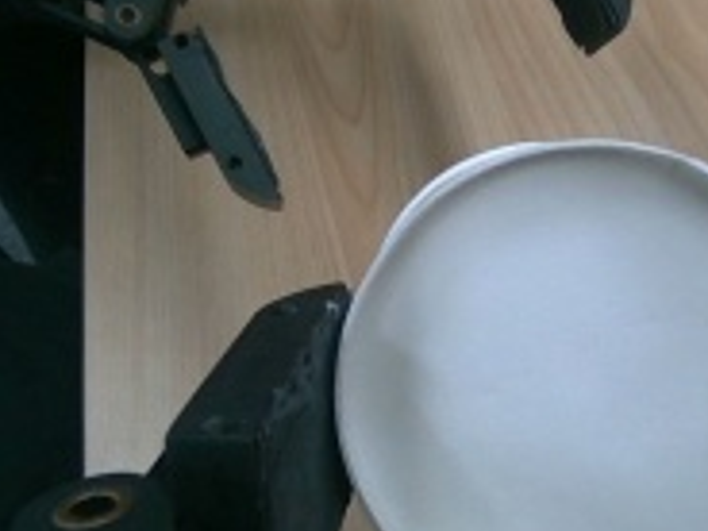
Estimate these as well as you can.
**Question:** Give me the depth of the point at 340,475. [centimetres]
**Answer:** Approximately 9.2 cm.

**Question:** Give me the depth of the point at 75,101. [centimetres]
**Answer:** Approximately 47.1 cm.

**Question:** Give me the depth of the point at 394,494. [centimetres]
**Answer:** Approximately 8.8 cm.

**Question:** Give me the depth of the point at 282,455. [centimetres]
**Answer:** Approximately 7.5 cm.

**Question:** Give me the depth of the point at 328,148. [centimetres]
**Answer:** Approximately 31.3 cm.

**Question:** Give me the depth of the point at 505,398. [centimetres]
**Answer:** Approximately 8.7 cm.

